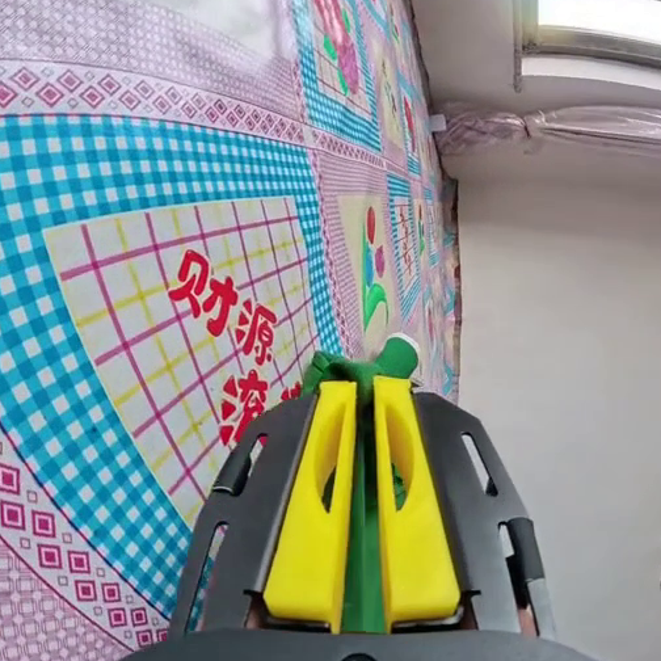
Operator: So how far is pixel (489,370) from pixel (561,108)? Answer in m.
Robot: roughly 1.216 m
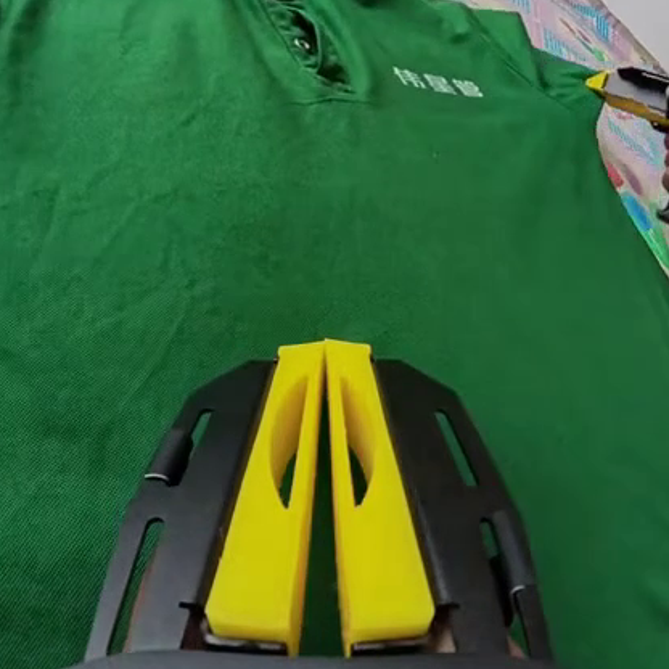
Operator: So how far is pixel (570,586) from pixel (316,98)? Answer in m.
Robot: roughly 0.312 m
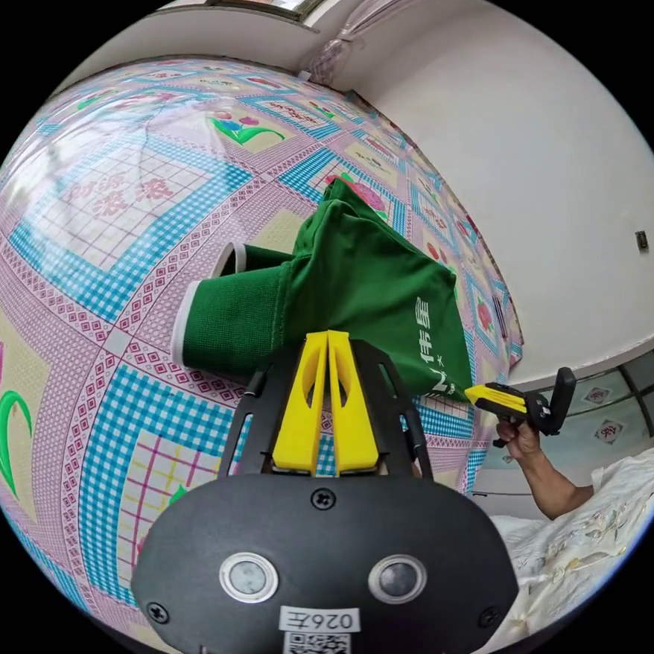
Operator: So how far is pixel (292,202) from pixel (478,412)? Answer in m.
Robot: roughly 0.525 m
